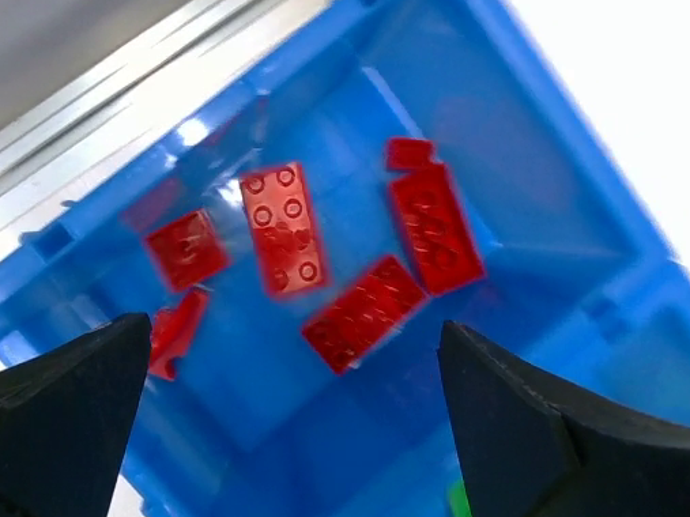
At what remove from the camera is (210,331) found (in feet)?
0.933

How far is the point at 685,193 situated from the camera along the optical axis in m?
0.337

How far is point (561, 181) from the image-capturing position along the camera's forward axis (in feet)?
0.709

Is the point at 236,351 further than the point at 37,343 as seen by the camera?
Yes

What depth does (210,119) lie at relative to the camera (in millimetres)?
175

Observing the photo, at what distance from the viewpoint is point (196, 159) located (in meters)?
0.196

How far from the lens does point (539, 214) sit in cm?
24.7

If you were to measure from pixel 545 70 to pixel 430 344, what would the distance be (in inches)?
5.48

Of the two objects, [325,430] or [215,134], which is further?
[325,430]

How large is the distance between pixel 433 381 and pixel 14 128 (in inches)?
10.19

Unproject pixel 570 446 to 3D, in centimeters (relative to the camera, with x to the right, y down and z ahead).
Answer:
(3.1, 2.6, 7.5)

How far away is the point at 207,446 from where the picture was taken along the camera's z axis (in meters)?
0.282

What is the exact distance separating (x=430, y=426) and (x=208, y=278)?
14.2cm

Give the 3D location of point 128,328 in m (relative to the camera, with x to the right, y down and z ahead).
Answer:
(-0.055, 0.018, 0.131)

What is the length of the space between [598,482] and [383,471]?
0.448ft

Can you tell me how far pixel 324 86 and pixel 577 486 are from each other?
215 mm

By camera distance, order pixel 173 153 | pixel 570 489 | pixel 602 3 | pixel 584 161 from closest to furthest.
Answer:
pixel 570 489 < pixel 173 153 < pixel 584 161 < pixel 602 3

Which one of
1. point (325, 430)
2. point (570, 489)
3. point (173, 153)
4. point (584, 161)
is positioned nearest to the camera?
point (570, 489)

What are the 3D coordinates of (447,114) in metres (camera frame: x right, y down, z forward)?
(0.048, -0.067, 0.256)

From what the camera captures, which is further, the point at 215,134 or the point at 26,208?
the point at 26,208

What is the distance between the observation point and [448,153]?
282mm

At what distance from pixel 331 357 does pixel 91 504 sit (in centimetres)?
17.7

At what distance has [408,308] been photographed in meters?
0.282
